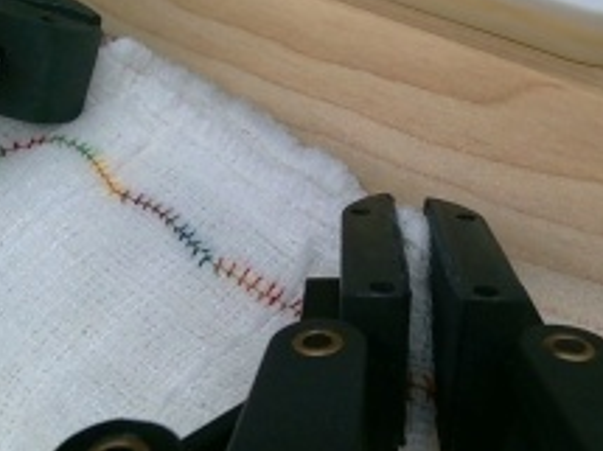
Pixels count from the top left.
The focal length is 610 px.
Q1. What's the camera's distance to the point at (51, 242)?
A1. Depth: 11.0cm.

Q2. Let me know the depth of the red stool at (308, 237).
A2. I can't find the red stool in this picture.

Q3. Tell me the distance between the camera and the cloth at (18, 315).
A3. About 10.3cm.

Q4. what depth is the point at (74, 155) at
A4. The camera is 13.2cm from the point at (74, 155).

